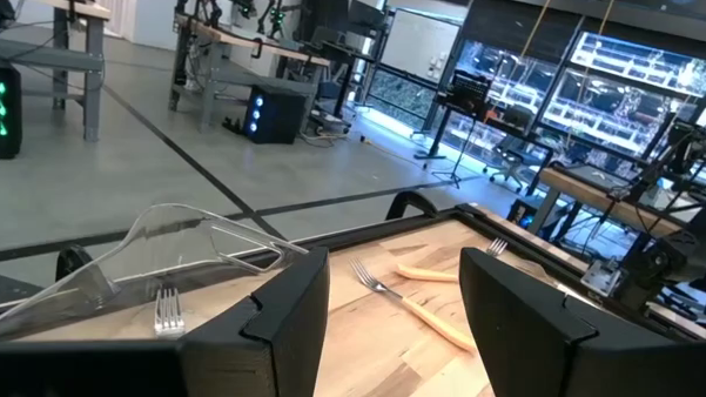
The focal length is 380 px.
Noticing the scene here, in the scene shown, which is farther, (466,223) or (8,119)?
(8,119)

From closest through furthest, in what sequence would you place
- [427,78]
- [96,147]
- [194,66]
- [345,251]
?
[345,251], [96,147], [194,66], [427,78]

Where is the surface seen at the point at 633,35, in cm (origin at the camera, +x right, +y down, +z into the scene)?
(287.4, -166.5, 379.6)

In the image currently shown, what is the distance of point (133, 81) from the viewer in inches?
160.28

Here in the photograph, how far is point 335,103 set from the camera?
15.151 feet

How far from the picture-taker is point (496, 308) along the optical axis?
0.270 ft

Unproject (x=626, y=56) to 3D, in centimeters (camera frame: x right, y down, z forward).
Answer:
(282.5, -146.0, 383.0)

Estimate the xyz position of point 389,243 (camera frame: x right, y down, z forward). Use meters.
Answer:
(0.063, 0.078, 0.657)

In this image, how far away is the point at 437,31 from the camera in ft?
15.96

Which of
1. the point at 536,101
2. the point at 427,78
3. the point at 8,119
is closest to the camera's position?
the point at 8,119

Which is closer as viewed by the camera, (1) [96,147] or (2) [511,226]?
(2) [511,226]

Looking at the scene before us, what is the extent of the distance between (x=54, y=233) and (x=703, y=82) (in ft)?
16.71

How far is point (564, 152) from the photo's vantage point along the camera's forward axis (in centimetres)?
409.9

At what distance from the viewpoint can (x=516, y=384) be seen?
7.5cm

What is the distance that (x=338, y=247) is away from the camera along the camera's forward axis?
0.59 m

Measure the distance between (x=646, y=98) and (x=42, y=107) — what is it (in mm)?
5326

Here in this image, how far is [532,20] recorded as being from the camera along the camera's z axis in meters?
4.32

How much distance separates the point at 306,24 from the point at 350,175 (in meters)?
1.52

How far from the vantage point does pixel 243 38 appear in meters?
2.99

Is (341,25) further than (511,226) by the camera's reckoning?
Yes

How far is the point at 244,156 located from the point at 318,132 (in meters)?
1.30

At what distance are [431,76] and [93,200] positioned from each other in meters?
4.13

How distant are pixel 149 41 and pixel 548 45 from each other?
5.06m
